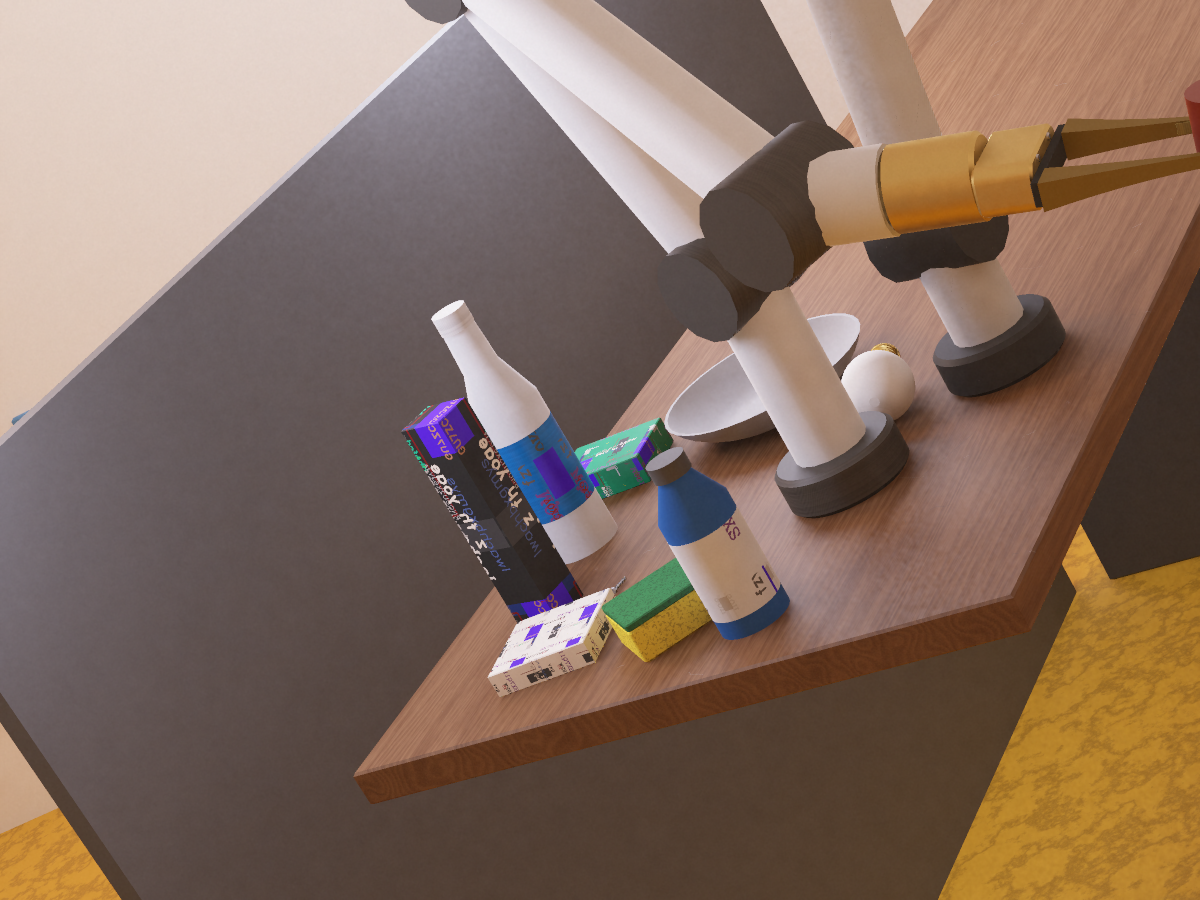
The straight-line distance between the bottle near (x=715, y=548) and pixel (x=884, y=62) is 41 centimeters.
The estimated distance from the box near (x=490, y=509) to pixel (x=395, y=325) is 65 centimeters.
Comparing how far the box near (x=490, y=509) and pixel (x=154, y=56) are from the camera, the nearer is the box near (x=490, y=509).
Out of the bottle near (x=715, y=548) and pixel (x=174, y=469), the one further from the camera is pixel (x=174, y=469).
